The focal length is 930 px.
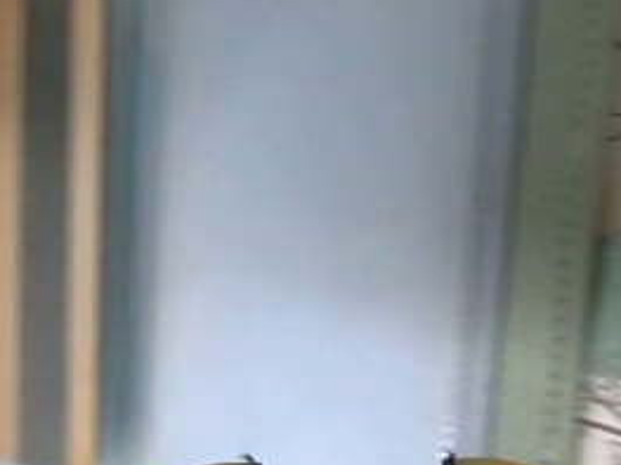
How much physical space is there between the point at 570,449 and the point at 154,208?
0.080m

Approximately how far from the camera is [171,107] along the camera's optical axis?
0.162 meters

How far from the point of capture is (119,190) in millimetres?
168

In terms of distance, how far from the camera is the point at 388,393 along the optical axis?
153 millimetres

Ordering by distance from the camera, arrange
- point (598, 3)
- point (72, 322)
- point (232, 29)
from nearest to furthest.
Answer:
1. point (598, 3)
2. point (232, 29)
3. point (72, 322)

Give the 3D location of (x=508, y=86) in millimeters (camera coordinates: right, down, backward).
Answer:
(30, -22, -139)

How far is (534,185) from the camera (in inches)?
5.48

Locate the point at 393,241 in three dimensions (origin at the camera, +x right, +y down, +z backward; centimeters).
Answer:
(1.3, 0.1, -14.9)

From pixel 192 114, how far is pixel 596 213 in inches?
2.74

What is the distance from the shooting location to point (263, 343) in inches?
6.30

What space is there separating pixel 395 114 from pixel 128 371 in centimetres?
6.9

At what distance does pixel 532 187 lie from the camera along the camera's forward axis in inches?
5.48

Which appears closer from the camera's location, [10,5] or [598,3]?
[598,3]

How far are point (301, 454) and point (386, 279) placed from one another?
3.5 cm

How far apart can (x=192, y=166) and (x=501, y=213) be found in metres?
0.054

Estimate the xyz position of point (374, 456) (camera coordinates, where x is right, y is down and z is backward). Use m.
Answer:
(0.011, 0.037, -0.155)

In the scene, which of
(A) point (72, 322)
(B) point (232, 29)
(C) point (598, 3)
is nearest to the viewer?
(C) point (598, 3)

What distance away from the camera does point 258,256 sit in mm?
158

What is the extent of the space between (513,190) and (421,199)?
15mm

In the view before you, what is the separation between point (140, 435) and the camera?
0.569ft

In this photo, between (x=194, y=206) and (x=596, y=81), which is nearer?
(x=596, y=81)

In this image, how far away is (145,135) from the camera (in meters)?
0.164
